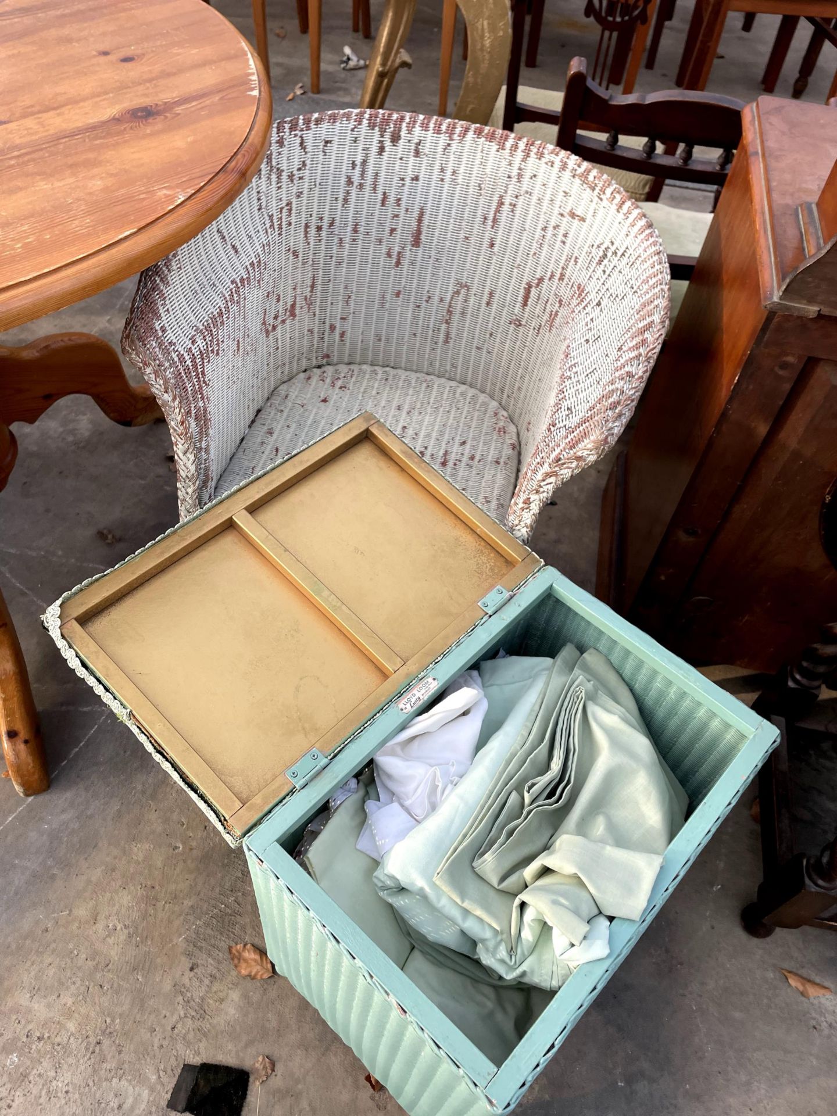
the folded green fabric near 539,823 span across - 21 centimetres
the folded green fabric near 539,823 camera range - 98 centimetres
